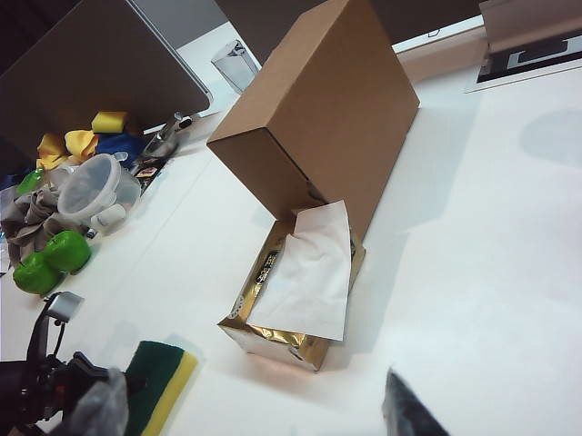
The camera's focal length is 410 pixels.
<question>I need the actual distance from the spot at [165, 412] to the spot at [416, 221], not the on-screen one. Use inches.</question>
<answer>13.0 in</answer>
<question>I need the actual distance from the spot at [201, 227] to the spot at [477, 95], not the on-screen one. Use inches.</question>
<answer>17.4 in</answer>
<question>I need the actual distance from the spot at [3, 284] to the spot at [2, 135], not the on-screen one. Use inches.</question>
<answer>25.9 in</answer>
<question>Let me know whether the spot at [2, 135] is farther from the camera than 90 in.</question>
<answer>No</answer>
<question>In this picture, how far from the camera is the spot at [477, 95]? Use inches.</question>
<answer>19.8 in</answer>
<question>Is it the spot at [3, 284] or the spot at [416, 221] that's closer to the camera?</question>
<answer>The spot at [416, 221]</answer>
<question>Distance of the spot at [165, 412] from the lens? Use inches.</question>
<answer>17.3 in</answer>
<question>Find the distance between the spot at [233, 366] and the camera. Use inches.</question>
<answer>17.1 in</answer>
